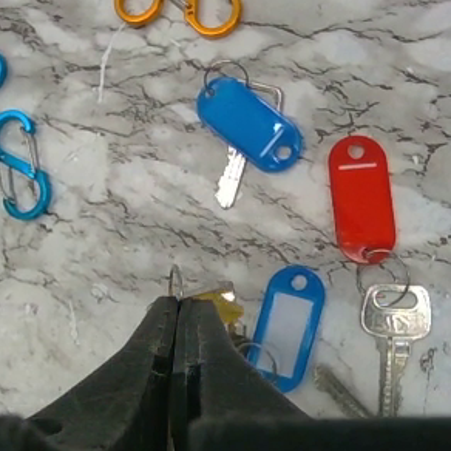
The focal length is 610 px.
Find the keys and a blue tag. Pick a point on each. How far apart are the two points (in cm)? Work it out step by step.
Keys: pixel (232, 179), depth ≈ 24.4 cm
Blue tag: pixel (288, 325), depth ≈ 22.8 cm
Offset across the image ≈ 5.9 cm
Depth offset = 24.4 - 22.8 = 1.6 cm
Total distance = √(offset across the image² + depth offset²) = √(5.9² + 1.6²) = 6.1 cm
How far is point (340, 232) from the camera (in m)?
0.226
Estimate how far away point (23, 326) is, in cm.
26.3
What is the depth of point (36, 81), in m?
0.276
